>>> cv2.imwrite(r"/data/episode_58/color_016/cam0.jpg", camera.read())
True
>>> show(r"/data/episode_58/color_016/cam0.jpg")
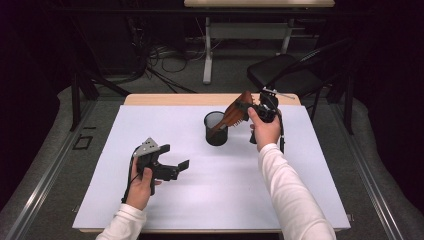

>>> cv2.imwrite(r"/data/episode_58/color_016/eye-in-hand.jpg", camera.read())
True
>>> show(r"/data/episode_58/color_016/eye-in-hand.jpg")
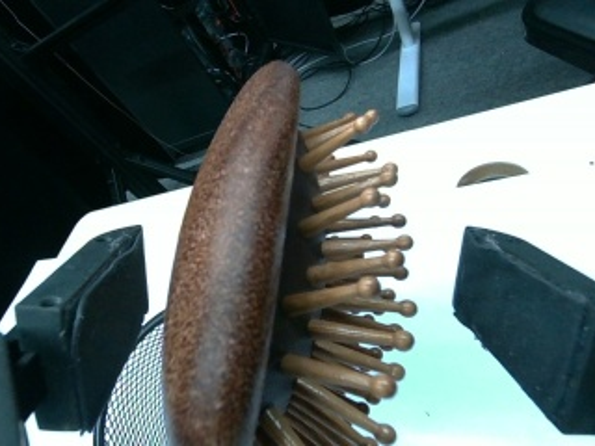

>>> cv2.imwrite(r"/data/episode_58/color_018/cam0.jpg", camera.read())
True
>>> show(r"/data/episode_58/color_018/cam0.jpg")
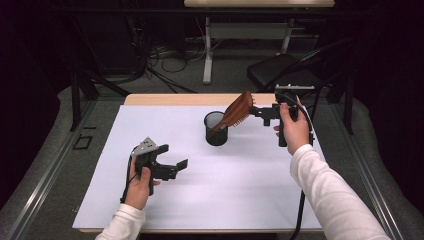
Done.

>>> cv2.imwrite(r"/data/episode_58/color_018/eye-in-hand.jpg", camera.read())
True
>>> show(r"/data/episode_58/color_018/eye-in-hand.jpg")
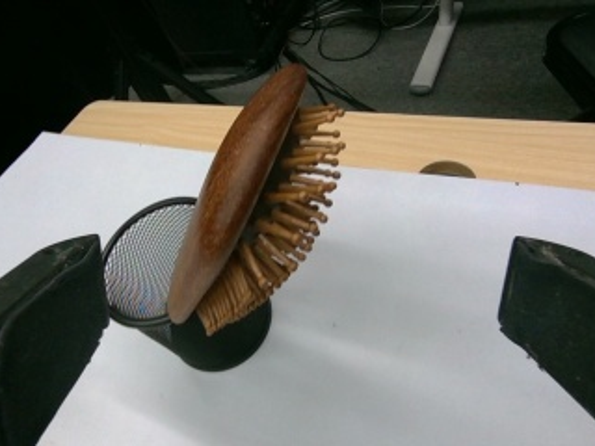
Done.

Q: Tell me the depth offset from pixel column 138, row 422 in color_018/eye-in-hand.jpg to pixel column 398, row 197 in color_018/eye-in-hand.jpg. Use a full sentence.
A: The depth of pixel column 398, row 197 in color_018/eye-in-hand.jpg minus the depth of pixel column 138, row 422 in color_018/eye-in-hand.jpg comes out to 0.062 m.
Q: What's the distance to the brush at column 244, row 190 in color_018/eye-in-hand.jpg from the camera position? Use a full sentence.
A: Looking through the camera, the brush at column 244, row 190 in color_018/eye-in-hand.jpg is about 0.113 m away.
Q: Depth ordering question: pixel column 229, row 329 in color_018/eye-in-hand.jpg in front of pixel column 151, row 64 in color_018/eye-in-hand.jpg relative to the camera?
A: Yes.
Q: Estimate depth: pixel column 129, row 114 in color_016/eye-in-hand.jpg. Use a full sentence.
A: From the look of it, pixel column 129, row 114 in color_016/eye-in-hand.jpg is 1.474 m from the camera.
